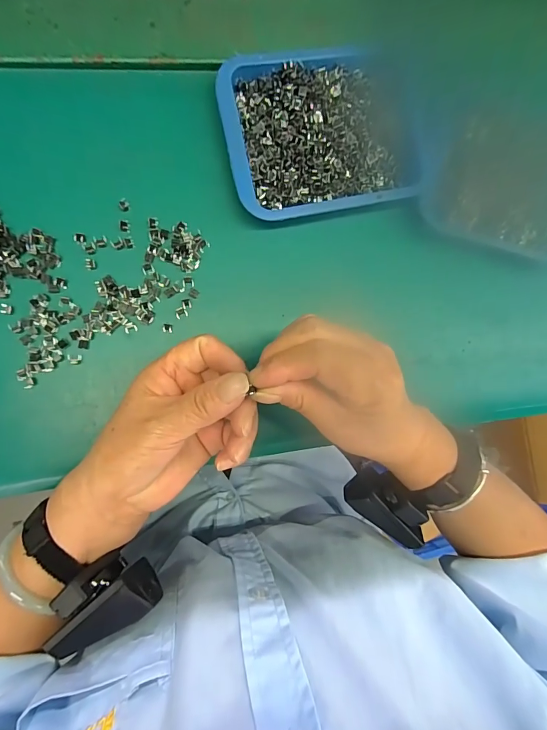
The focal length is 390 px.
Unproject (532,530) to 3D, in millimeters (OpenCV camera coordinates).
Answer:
(192, 124, 278)

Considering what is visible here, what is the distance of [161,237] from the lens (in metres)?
0.303

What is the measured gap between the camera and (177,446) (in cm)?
21.6

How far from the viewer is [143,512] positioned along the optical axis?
9.43 inches

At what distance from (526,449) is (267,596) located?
98.0cm

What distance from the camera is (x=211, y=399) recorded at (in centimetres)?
21.3

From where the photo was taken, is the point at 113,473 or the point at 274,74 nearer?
the point at 113,473

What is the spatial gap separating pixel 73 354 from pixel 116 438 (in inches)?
4.21

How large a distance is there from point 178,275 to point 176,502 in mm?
256

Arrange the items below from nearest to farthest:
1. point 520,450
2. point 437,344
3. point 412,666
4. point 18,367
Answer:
1. point 412,666
2. point 18,367
3. point 437,344
4. point 520,450

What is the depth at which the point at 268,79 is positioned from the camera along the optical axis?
0.307 metres

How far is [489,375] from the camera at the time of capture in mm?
347

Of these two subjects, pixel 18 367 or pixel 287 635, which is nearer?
pixel 287 635

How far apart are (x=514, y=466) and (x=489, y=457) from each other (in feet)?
0.266

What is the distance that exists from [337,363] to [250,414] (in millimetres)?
61

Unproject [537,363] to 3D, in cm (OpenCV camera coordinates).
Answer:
(24.1, 0.0, 35.5)

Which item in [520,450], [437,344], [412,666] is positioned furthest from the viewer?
[520,450]

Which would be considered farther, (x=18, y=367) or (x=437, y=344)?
(x=437, y=344)

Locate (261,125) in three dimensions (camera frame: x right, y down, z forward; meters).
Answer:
(-0.009, -0.175, 0.302)

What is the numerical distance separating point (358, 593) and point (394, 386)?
139 mm

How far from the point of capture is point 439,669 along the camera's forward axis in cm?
19.2

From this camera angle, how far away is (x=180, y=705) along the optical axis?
6.69 inches

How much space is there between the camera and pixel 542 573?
25.3cm
